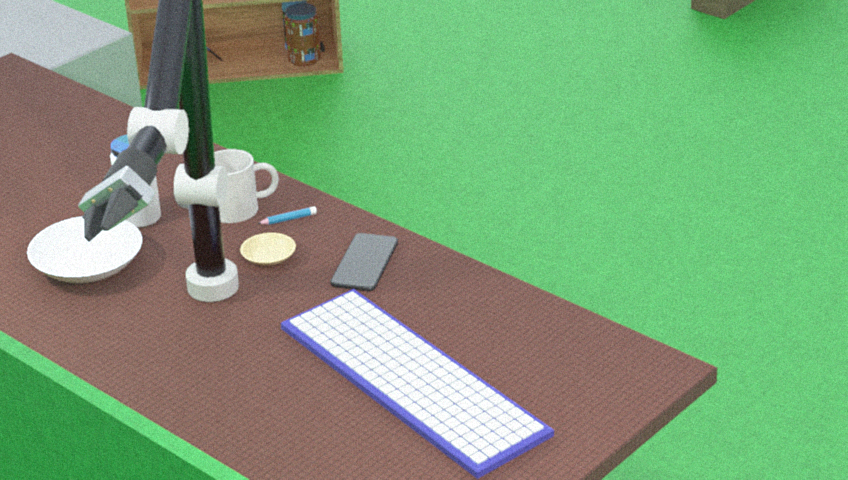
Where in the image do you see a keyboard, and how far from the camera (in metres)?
(418, 383), 2.346 metres

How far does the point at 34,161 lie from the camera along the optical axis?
2929 millimetres

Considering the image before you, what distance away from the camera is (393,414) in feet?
7.592

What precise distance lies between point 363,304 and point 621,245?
4.892ft

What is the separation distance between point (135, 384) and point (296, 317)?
249 millimetres

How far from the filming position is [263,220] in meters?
2.727

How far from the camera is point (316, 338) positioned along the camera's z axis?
8.009 ft

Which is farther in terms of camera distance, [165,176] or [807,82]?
[807,82]

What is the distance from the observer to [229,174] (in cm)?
269.5

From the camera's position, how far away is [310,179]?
4196mm

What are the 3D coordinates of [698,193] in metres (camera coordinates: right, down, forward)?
(0.642, -0.109, 4.082)

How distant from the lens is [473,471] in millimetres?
2200

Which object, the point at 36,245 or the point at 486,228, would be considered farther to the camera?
the point at 486,228

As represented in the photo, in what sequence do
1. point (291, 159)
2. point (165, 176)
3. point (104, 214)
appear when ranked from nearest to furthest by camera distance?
1. point (104, 214)
2. point (165, 176)
3. point (291, 159)

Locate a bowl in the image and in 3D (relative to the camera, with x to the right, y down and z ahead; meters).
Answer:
(80, 256), at (-0.525, 0.025, 2.666)

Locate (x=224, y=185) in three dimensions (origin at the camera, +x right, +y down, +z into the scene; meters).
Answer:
(-0.285, -0.078, 2.494)

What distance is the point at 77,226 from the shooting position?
269.5cm

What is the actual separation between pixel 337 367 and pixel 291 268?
27.8 centimetres

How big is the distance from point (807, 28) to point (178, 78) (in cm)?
291.4
